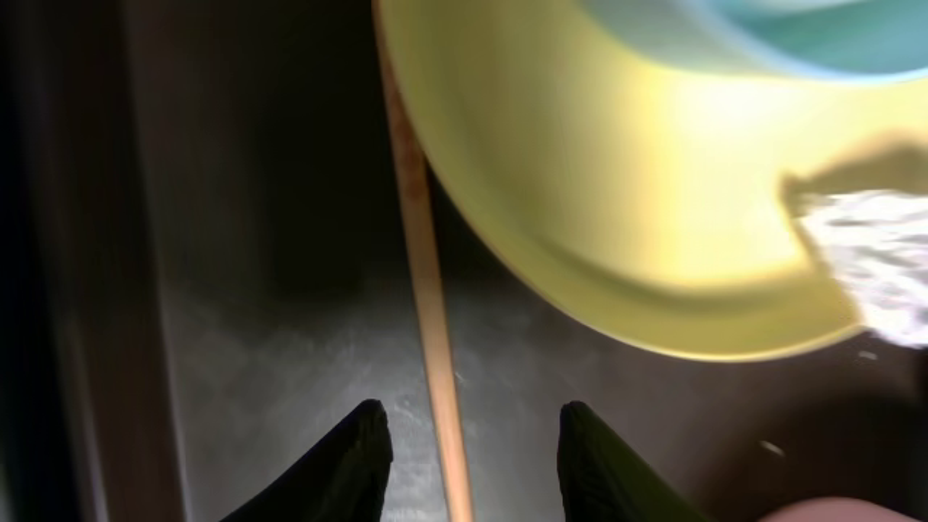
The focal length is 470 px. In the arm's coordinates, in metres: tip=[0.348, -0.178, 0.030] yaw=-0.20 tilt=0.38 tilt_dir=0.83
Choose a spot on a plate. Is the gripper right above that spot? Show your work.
Plate: at (630, 167)
Where the gripper would land: (437, 364)
Gap right in the picture ≈ 0.051 m
Gap up in the picture ≈ 0.055 m
Picture right, in the arm's axes = (cos(yaw), sin(yaw)) = (cos(-0.20), sin(-0.20)) = (0.980, -0.199)
Picture up, in the arm's axes = (-sin(yaw), cos(yaw)) = (0.199, 0.980)
Move = gap right * picture right + gap up * picture up = 0.051 * (0.980, -0.199) + 0.055 * (0.199, 0.980) = (0.061, 0.044) m
Target = tip + move = (0.348, -0.178) + (0.061, 0.044) = (0.409, -0.134) m
Length of the move = sqrt(0.061^2 + 0.044^2) = 0.075 m
Lined up (within 0.02 m)? 0.075 >= 0.02, so no
